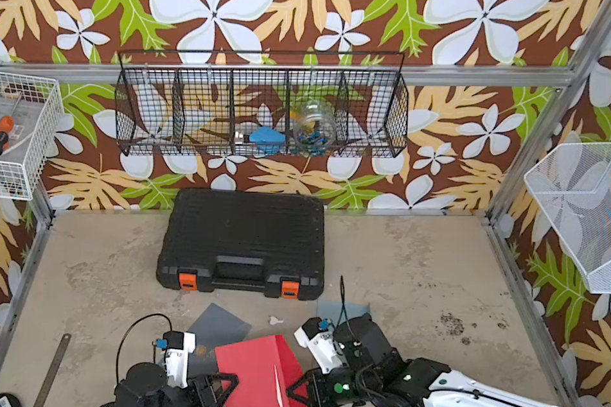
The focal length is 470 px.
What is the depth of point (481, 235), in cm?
121.5
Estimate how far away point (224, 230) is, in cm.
110.5
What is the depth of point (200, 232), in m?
1.100
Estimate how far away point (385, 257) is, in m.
1.149
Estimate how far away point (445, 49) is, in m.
0.925
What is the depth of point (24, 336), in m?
1.020
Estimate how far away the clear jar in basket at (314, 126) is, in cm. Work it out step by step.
Endpoints: (314, 97), (314, 156)
Actual span: about 11.8 cm
Apparent span = 156 - 97 = 59 px
Distance = focal length * actual span / apparent span = 470 * 11.8 / 59 = 94.0 cm
